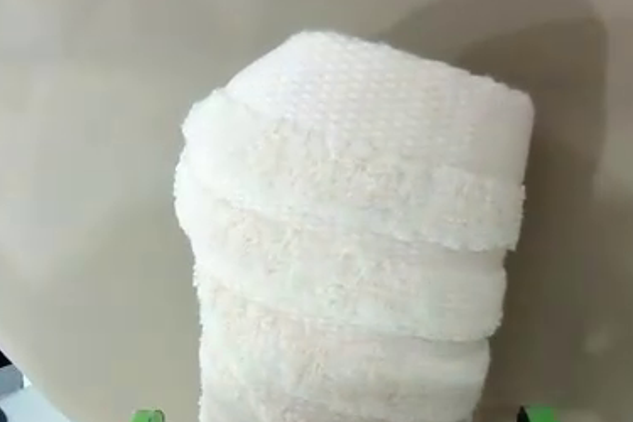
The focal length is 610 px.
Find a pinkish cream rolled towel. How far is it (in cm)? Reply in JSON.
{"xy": [355, 304], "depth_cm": 11.5}
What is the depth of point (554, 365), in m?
0.154
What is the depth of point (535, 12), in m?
0.140
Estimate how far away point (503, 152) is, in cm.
11.8
